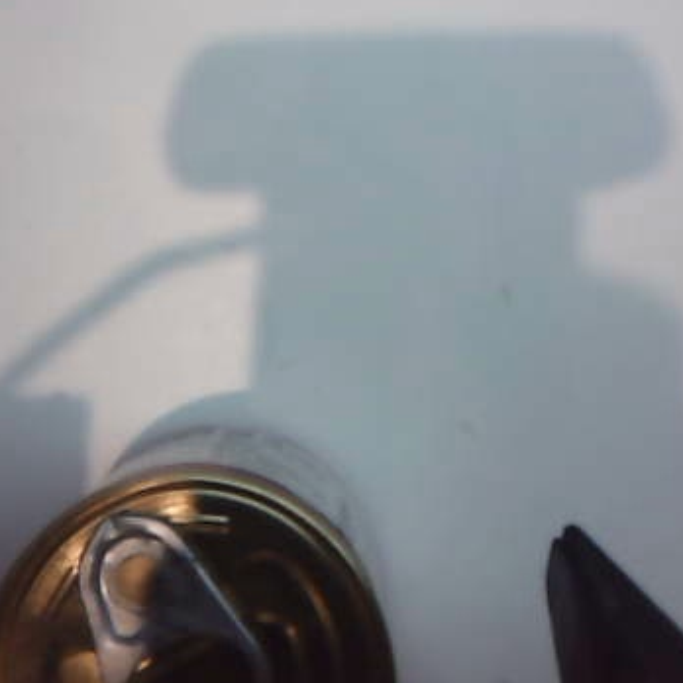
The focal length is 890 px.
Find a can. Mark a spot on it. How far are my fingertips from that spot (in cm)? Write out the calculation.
Where the fingertips would meet: at (226, 558), depth ≈ 9.6 cm
Can: at (212, 566), depth ≈ 11.5 cm
Ahead = object depth - fingertip depth = 11.5 - 9.6 = 1.9 cm
Right of the fingertips ≈ -0.3 cm
Down from the fingertips ≈ 0.8 cm
Straight-line distance = √(ahead² + right² + down²) = √(1.9² + (-0.3)² + 0.8²) = 2.1 cm
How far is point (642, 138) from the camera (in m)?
0.152
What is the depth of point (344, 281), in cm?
15.4
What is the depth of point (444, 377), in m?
0.152
